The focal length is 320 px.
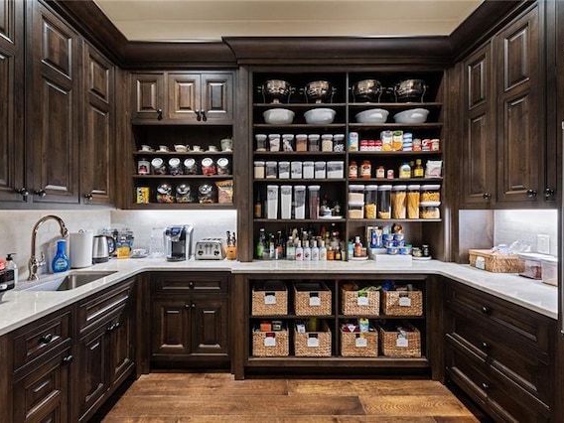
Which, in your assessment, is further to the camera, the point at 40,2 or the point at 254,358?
the point at 254,358

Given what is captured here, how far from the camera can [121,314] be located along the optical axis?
230 cm

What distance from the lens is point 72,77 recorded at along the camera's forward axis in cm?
218

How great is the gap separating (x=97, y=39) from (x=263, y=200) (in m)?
1.82

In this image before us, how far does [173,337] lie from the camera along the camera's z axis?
2.61 metres

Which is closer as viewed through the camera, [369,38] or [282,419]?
[282,419]

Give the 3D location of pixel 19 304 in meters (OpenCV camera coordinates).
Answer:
(-1.27, 0.45, 1.56)

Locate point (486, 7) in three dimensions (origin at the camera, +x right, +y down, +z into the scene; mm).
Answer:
(1397, -1397, 2187)

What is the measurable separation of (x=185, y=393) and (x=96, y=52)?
2.67m

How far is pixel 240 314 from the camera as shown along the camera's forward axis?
2541mm

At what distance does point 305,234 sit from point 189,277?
3.54ft

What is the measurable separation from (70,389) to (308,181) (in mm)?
2144

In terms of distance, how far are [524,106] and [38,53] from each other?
292cm

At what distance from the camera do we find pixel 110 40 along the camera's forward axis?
8.38 feet

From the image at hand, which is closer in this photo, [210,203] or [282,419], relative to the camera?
[282,419]

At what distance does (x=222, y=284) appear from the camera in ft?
8.55

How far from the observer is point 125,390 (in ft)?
7.89

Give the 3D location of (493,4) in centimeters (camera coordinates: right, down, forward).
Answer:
(141, -139, 214)

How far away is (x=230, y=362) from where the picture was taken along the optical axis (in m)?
2.64

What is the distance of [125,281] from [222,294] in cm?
73

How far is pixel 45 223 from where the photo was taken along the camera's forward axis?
2.39 meters
